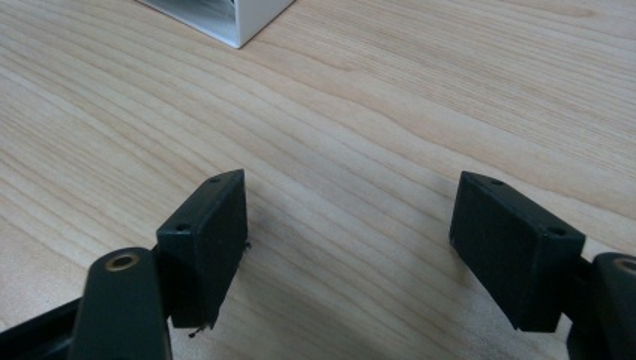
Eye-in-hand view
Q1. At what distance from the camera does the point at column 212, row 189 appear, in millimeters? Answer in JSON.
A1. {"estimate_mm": 80}

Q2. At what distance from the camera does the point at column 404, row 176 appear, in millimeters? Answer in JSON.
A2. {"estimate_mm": 117}

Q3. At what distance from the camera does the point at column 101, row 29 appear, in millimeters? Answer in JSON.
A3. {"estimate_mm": 157}

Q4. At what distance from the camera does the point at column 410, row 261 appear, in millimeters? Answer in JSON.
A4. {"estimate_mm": 102}

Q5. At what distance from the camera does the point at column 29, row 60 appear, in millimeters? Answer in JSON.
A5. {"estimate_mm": 147}

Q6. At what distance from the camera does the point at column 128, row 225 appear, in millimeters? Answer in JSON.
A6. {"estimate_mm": 108}

